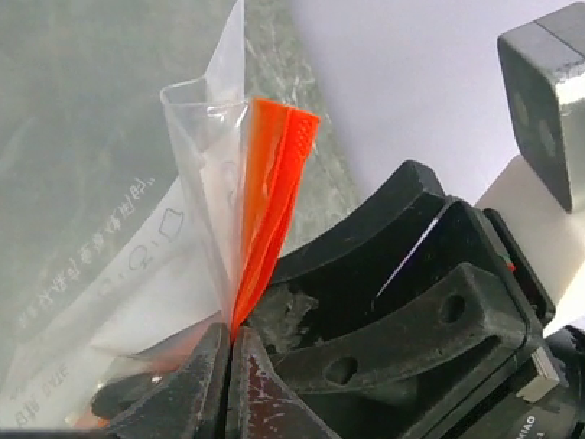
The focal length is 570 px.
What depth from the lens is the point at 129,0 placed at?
0.551 metres

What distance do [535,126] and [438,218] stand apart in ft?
0.137

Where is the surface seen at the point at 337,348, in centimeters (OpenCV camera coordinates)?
(1.2, 3.6, 15.5)

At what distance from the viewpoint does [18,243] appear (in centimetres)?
39.3

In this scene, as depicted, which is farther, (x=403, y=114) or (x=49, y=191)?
(x=403, y=114)

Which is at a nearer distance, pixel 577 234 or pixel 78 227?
pixel 577 234

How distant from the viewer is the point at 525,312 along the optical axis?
5.40 inches

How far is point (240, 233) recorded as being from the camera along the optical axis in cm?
13.3

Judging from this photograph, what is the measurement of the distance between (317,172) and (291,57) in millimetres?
155

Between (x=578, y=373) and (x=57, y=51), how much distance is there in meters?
0.449

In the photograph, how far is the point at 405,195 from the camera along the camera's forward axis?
18.6 cm

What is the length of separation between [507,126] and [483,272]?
59.8 cm

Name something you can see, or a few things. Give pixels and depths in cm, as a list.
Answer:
- zip-top bag (15, 208): 40.1 cm

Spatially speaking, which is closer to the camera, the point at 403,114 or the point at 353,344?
the point at 353,344

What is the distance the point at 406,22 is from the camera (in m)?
0.736

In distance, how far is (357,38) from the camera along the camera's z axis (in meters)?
0.777

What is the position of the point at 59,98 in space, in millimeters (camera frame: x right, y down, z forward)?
(-189, -98, 458)

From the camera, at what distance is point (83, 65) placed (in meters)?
0.486
